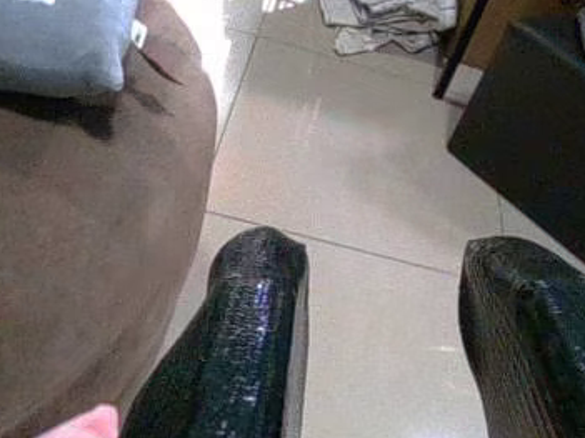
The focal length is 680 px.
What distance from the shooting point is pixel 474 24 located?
1291mm

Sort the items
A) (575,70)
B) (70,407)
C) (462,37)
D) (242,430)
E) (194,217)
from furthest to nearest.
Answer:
(462,37) → (575,70) → (194,217) → (70,407) → (242,430)

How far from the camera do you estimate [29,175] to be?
545mm

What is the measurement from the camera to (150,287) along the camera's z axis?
588 mm

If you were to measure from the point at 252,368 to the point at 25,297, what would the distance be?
1.537 ft

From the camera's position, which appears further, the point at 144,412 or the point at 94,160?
the point at 94,160

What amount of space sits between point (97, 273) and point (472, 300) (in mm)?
468

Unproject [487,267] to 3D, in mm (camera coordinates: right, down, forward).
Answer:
(26, 6, 88)

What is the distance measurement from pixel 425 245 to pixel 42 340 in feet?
2.414

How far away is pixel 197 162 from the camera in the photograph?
0.664m

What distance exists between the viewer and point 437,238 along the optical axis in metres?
1.124

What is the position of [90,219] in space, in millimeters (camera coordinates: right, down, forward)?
(-158, 0, 547)

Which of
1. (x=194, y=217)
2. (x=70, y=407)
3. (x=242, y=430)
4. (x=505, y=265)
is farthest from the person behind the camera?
(x=194, y=217)

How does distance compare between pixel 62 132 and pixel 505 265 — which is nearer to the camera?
pixel 505 265

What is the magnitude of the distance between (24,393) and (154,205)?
0.608ft

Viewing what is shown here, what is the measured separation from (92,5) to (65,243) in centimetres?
18.3

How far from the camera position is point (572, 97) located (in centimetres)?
103.5

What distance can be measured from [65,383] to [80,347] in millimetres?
27

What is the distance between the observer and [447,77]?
1.369m

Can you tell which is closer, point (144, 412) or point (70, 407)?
point (144, 412)

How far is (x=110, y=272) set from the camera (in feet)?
1.770

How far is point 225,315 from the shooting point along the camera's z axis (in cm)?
6.9

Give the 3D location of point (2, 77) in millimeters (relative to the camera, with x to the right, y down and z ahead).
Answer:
(-220, -108, 530)
